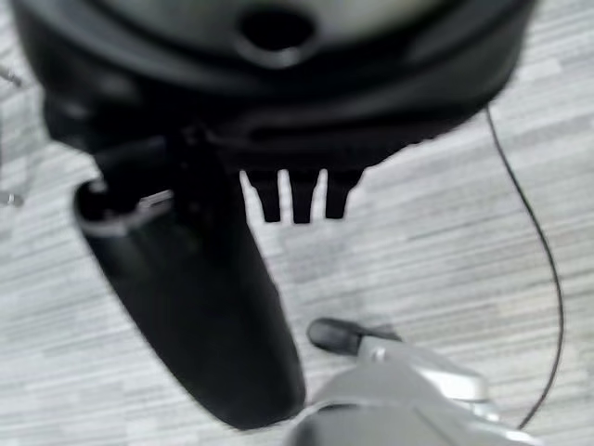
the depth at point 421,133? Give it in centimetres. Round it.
Point 421,133 sits about 6 centimetres away.
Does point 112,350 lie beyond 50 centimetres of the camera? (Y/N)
Y
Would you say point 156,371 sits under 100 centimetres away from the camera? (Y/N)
Y
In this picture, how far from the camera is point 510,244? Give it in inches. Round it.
The camera is 22 inches from point 510,244.
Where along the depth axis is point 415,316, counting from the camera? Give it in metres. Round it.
I'd estimate 0.58 metres.
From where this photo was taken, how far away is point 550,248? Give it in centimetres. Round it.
Maybe 55 centimetres.
